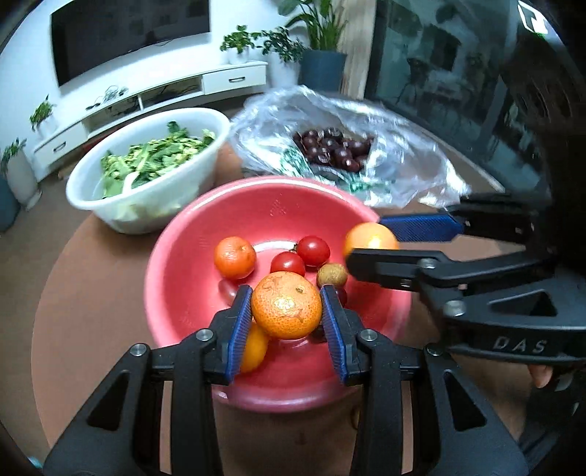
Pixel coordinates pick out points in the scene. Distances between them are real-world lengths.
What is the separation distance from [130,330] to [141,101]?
1.746 meters

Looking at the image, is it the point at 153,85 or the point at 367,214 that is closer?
the point at 367,214

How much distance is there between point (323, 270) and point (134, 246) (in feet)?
0.724

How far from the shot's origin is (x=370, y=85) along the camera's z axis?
212.3cm

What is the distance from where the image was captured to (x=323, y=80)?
5.680 feet

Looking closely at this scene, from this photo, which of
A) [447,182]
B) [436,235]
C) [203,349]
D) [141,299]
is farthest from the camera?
[447,182]

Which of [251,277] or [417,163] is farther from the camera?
[417,163]

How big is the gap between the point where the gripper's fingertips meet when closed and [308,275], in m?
0.084

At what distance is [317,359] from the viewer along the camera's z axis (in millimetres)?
153

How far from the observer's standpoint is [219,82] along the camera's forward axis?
4.667ft

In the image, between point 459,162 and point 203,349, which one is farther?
point 459,162

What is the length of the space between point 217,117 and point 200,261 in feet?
0.672

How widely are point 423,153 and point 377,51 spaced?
2.643 metres

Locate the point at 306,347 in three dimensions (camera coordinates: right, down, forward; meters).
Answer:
(0.017, 0.092, 0.168)

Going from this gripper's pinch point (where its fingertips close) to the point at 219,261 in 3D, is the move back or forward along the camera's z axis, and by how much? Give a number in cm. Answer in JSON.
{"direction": "forward", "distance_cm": 5.5}

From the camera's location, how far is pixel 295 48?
1.447 metres

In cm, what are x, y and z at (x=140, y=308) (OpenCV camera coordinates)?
(-14.4, 7.3, 18.3)

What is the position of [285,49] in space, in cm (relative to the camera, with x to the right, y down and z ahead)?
(0.1, -158.0, 145.6)

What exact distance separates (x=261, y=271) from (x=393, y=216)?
5.08 inches

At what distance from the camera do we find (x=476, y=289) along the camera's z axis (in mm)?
61

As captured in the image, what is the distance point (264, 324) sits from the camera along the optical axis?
10.1 centimetres

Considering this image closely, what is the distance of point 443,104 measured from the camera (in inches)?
65.27

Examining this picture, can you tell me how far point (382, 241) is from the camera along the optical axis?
0.411 ft

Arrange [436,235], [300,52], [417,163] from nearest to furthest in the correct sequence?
[436,235] → [417,163] → [300,52]

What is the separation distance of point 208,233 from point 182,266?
0.132 feet

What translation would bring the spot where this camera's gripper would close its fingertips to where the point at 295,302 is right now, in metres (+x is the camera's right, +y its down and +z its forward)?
(0.005, -0.003, -0.029)

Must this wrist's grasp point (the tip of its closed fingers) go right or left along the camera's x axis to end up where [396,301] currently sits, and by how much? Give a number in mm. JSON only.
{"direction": "right", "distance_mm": 78}
